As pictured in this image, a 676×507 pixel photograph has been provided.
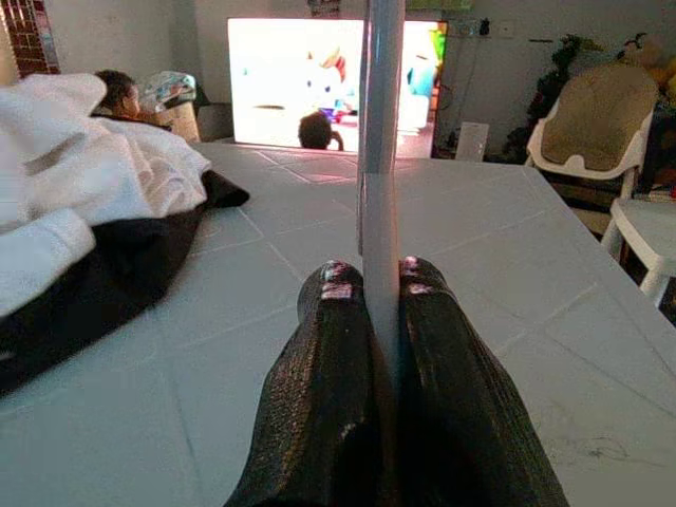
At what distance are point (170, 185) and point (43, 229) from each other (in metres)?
0.147

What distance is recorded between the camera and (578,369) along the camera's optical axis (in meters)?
0.247

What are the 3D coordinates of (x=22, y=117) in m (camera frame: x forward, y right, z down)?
(0.249, -0.184, -0.077)

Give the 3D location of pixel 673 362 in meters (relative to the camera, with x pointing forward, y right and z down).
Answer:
(0.257, 0.203, 0.069)

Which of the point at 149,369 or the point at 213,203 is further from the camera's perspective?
the point at 213,203

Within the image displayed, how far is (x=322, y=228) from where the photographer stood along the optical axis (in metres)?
0.421

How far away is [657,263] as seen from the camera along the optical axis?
0.969 meters

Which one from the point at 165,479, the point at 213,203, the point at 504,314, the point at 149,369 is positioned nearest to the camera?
the point at 165,479

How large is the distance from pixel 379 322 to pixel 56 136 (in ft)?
0.905

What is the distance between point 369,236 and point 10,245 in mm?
222

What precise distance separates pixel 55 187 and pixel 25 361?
4.12 inches

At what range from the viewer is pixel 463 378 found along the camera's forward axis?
6.1 cm

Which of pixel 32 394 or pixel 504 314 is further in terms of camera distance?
pixel 504 314

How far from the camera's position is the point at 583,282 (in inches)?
13.59

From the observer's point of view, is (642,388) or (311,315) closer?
(311,315)

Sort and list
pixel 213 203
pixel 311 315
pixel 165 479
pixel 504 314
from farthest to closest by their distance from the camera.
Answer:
1. pixel 213 203
2. pixel 504 314
3. pixel 165 479
4. pixel 311 315

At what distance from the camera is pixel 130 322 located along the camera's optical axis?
26.6 cm

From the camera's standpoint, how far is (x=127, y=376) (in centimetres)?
22.3

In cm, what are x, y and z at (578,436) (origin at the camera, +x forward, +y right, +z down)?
(20.3, 11.5, 9.0)

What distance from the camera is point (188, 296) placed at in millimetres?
296

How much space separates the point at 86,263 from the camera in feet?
0.842

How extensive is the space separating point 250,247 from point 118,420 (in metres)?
0.195

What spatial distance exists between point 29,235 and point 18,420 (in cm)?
9.5
